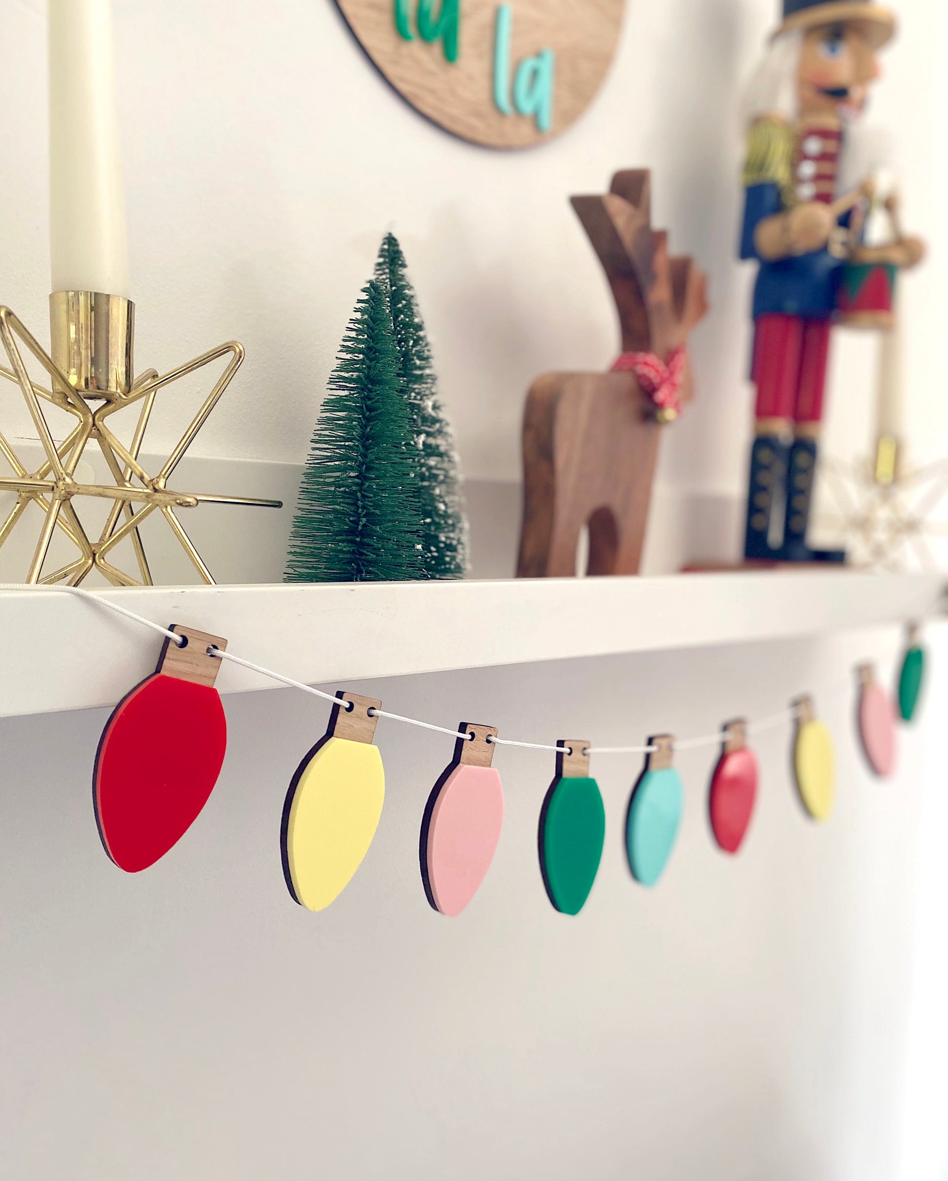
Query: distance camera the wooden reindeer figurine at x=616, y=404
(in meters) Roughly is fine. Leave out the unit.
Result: 0.62
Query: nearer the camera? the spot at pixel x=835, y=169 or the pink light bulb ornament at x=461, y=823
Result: pink light bulb ornament at x=461, y=823
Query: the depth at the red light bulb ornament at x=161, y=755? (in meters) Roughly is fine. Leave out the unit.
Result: 0.45
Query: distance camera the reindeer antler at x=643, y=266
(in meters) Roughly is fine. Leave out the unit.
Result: 0.63
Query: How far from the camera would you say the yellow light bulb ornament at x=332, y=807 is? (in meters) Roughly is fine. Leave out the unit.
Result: 0.50
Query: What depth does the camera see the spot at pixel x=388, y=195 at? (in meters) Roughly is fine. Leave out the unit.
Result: 0.62
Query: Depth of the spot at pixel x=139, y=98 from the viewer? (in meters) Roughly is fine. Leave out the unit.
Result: 0.54
